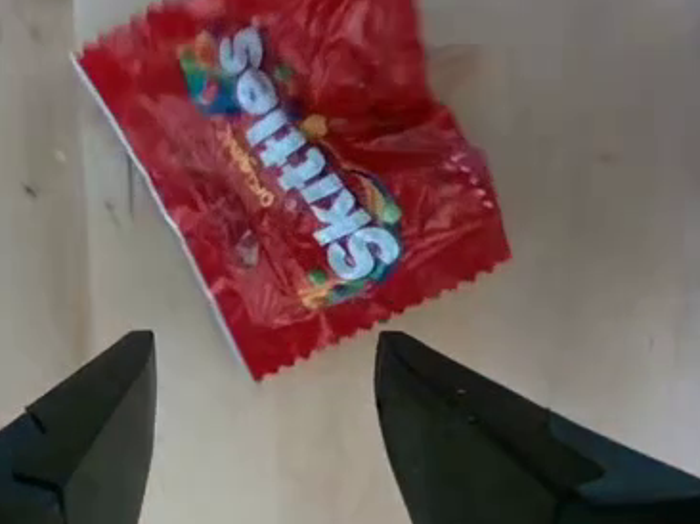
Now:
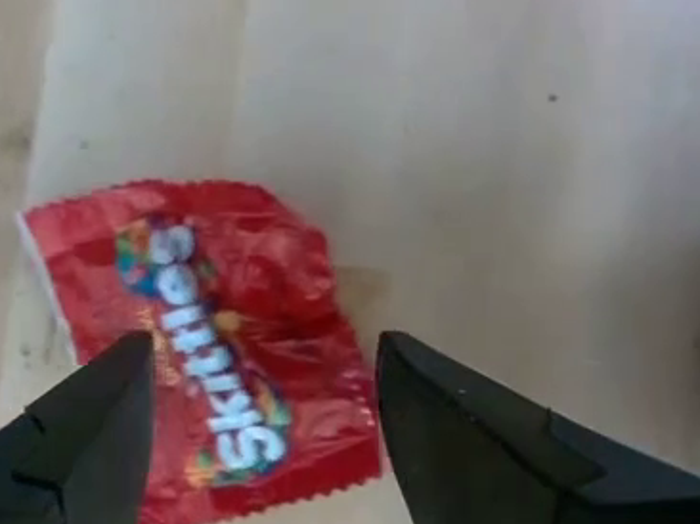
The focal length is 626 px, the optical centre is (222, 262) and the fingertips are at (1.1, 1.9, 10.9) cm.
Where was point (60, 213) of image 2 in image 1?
[114, 46]
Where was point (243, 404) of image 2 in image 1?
[348, 207]
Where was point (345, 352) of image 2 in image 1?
[447, 137]
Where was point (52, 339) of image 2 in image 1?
[133, 187]
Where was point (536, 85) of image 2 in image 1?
out of view
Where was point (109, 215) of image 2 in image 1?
[168, 35]
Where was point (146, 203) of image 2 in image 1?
[205, 11]
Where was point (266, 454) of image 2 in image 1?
[380, 256]
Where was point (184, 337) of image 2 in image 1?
[273, 148]
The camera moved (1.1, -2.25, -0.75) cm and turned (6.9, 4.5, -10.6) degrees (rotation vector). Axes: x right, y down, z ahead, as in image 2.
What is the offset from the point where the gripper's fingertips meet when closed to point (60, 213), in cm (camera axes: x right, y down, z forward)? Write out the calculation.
In image 1: (114, 46)
Lens distortion: small
With the camera's turn undone = (114, 46) rotated by (-6.9, -4.5, 10.6) degrees = (102, 105)
Shift in y = 105 - 213 = -108 px
Pixels from centre = 105 - 262 = -157 px
Depth = (focal length × move down - pixels from centre × move ahead) / shift = (626 × (-2.25) - (-157) × (-0.75)) / (-108) = (-1408.5 - 117.75) / (-108) = -1526.25 / (-108) = 14.1 cm
Right of the camera = (x - centre x) × depth / focal length = (60 - 222) × 14.1 / 626 = -3.6 cm
Down from the camera = (y - centre y) × depth / focal length = (213 - 262) × 14.1 / 626 = -1.1 cm
From the fingertips = (right, down, depth) - fingertips = (-3.6, -1.1, 14.1) - (1.1, 1.9, 10.9) = (-4.7, -3.0, 3.2) cm
Between the fingers? no
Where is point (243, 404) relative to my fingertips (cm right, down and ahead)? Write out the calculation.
In image 1: (348, 207)
Lens distortion: small
With the camera's turn undone = (348, 207) rotated by (-6.9, -4.5, 10.6) degrees = (299, 302)
Shift in y = 302 - 404 = -102 px
Pixels from centre = 302 - 262 = 40 px
Depth = (focal length × move down - pixels from centre × move ahead) / shift = (626 × (-2.25) - 40 × (-0.75)) / (-102) = (-1408.5 - (-30)) / (-102) = -1378.5 / (-102) = 13.5 cm
Right of the camera = (x - centre x) × depth / focal length = (243 - 222) × 13.5 / 626 = 0.5 cm
Down from the camera = (y - centre y) × depth / focal length = (404 - 262) × 13.5 / 626 = 3.1 cm
From the fingertips = (right, down, depth) - fingertips = (0.5, 3.1, 13.5) - (1.1, 1.9, 10.9) = (-0.6, 1.2, 2.6) cm
Between the fingers? no
